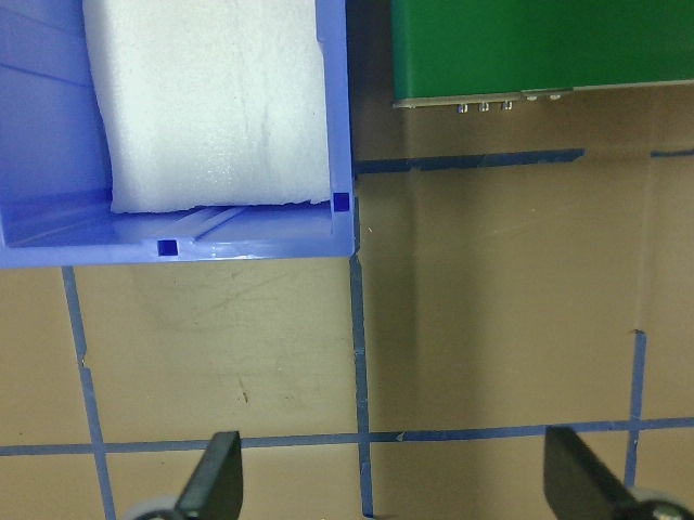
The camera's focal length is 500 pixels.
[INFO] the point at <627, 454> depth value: 45.3 cm.
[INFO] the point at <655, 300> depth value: 42.1 cm.
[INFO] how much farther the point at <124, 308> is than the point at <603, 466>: 30.6 cm.
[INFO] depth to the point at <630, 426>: 44.6 cm.
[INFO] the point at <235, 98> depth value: 35.6 cm.
